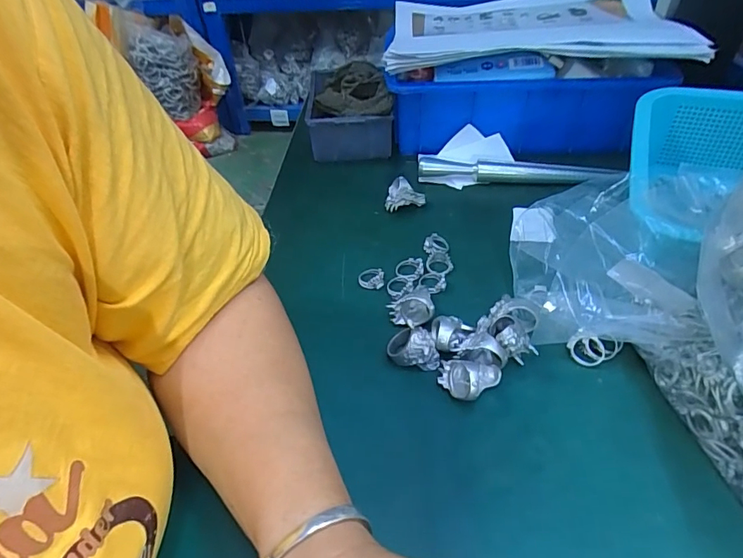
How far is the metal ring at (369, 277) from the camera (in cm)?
38.3
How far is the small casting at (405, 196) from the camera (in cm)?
44.2
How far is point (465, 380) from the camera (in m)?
0.282
